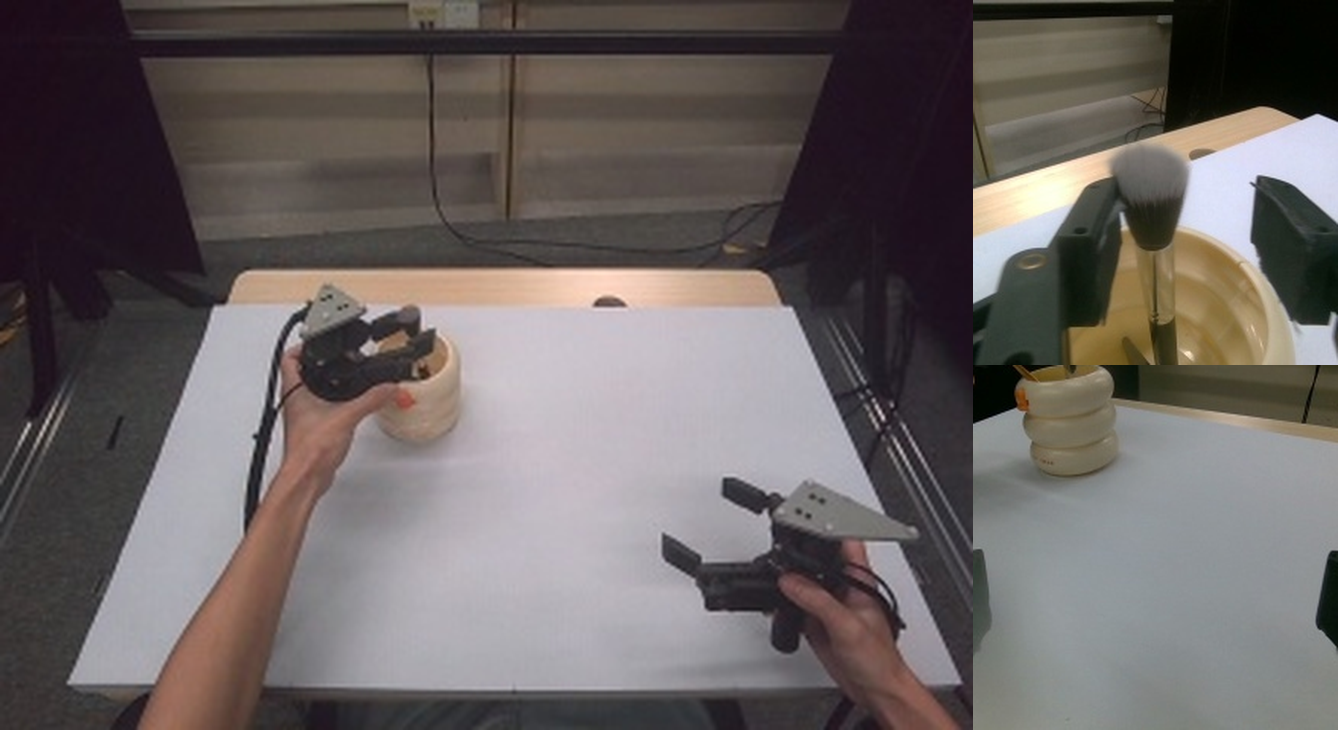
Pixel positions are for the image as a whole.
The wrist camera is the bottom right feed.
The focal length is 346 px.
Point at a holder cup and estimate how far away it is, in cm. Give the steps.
Location: (1067, 421)
Edges: (1025, 423), (1115, 416)
Size in pixels = √((1115 − 1025)² + (423 − 416)²) = 90 px
Actual size ≈ 9.4 cm
Distance from the camera = focal length × actual size ÷ size in pixels = 346 × 9.4 ÷ 90 = 36.1 cm
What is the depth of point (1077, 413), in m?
0.338
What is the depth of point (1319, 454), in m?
0.363
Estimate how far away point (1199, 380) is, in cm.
153.7
